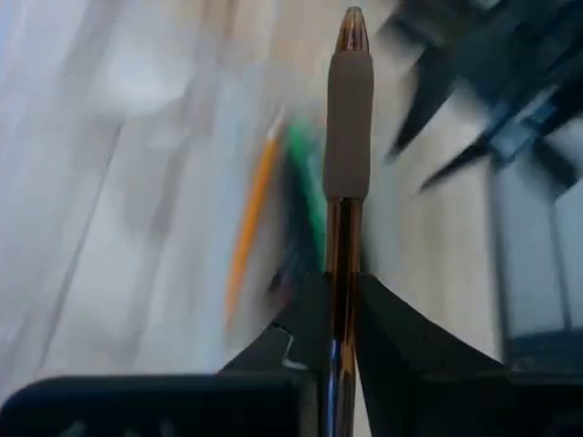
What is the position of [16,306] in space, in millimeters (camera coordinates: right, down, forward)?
(-139, 44, 201)

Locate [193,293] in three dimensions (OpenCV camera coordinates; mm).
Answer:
(-60, 46, 243)

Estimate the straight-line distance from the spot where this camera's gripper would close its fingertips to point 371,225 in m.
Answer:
0.22

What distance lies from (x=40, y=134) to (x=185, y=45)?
11.8cm

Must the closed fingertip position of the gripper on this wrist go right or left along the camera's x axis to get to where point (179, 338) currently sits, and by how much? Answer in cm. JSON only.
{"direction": "left", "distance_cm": 8.0}

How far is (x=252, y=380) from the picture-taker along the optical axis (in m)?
0.04

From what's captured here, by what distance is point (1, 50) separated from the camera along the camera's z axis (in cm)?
23.1

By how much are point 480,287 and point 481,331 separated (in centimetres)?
4.2

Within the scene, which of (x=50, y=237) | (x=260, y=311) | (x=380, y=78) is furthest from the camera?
(x=380, y=78)

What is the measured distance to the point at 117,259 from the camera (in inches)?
8.98

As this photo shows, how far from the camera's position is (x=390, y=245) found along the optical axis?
0.33 meters

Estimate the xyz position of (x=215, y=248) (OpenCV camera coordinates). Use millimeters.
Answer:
(-49, 19, 257)

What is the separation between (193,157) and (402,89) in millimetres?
231

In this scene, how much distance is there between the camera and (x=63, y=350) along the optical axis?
0.20 meters

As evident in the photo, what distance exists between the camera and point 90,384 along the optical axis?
35 millimetres

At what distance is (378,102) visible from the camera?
0.37 metres

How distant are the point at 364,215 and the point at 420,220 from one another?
6.4cm

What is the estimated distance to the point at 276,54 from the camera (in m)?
0.33

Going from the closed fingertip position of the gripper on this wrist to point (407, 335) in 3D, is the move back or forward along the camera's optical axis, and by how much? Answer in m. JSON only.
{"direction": "back", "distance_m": 0.040}

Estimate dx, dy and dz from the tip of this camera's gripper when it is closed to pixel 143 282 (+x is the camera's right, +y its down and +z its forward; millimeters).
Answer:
(-100, 17, 122)

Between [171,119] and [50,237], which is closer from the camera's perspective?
[50,237]

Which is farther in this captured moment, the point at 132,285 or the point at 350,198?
the point at 132,285

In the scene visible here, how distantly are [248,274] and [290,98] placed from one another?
0.489 ft

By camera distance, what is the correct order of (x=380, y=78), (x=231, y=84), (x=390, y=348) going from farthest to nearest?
(x=380, y=78) → (x=231, y=84) → (x=390, y=348)

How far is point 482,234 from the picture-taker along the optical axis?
1.273 ft

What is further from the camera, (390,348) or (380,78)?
(380,78)

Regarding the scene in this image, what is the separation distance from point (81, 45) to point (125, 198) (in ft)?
0.34
